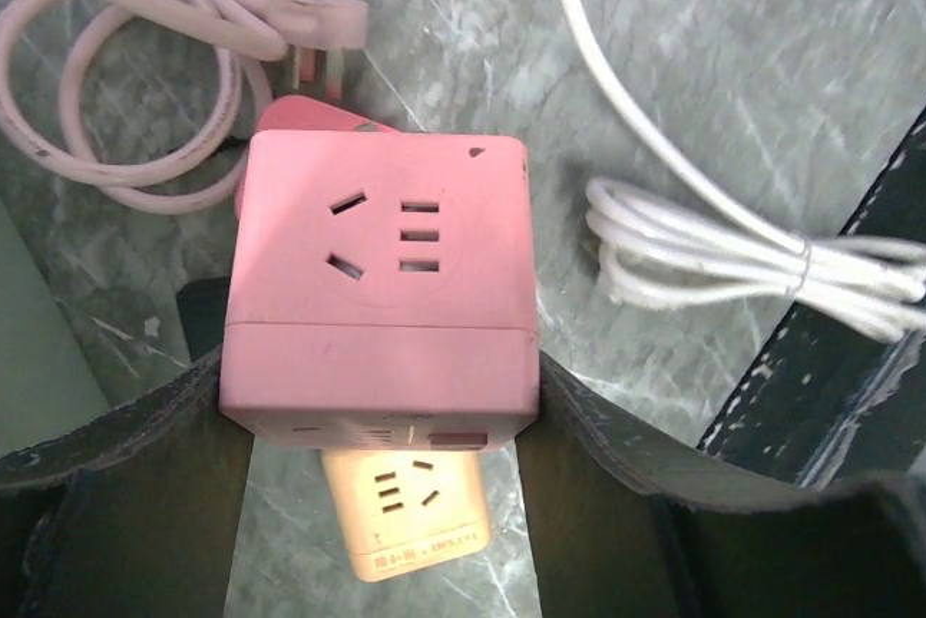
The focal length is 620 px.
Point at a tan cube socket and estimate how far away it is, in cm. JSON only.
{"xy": [404, 511], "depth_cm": 22.7}
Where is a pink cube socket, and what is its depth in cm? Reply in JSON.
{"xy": [383, 274], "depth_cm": 11.7}
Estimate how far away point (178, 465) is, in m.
0.094
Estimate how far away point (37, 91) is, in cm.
23.4
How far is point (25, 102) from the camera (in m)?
0.234
